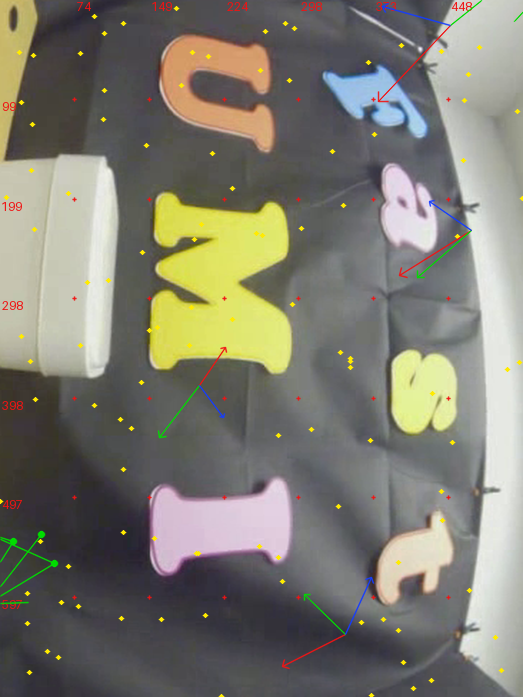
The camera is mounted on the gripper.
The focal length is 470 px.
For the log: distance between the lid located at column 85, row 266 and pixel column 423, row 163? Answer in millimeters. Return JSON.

{"answer_mm": 1149}

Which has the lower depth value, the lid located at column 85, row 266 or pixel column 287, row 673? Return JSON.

{"answer": "lid located at column 85, row 266"}

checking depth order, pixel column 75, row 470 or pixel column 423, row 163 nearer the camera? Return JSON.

{"answer": "pixel column 75, row 470"}

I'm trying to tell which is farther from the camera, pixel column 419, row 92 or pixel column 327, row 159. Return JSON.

{"answer": "pixel column 419, row 92"}

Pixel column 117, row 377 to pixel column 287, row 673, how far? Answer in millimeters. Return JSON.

{"answer_mm": 711}

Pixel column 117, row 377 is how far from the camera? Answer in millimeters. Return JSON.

{"answer_mm": 761}

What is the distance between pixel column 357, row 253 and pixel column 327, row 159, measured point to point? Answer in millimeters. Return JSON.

{"answer_mm": 230}

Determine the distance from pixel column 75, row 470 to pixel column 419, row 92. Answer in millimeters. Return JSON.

{"answer_mm": 1433}

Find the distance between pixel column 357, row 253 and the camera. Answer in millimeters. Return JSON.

{"answer_mm": 996}

